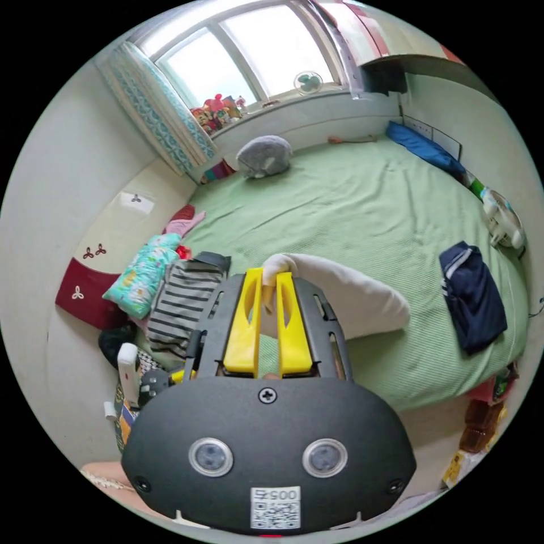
The estimated depth of pixel <136, 221> from the camera is 94.2 cm.
Pixel <339, 256> sits 48.9 cm from the camera.
The distance between the camera and pixel <370, 264> comes out to 42.5 cm.
Pixel <134, 222> appears at a camera distance of 93.0 cm.
The estimated depth of pixel <353, 164> from the camera is 73.9 cm.
Of pixel <174, 315> and pixel <249, 249>, the camera is farther from pixel <249, 249>.
Straight-line distance, pixel <339, 256> to pixel <370, 264>: 10.4 cm.
